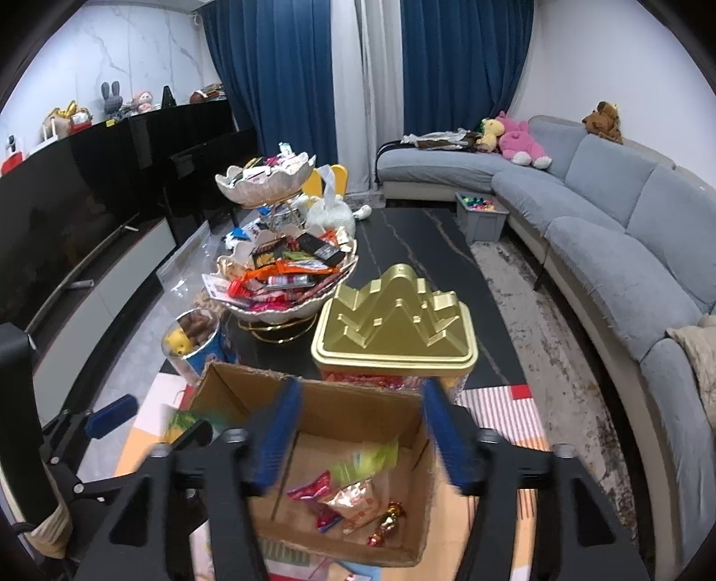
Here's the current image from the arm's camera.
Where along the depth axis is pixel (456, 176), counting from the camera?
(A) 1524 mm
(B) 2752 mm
A
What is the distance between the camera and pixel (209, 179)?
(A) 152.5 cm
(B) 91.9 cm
A
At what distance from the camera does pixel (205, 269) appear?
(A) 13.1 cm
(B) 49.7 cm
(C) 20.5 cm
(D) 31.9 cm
B
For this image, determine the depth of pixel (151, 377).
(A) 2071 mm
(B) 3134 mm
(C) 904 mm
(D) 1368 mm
C
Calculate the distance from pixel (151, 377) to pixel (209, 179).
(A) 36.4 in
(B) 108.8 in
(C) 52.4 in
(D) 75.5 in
C
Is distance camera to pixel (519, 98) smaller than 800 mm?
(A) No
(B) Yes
A
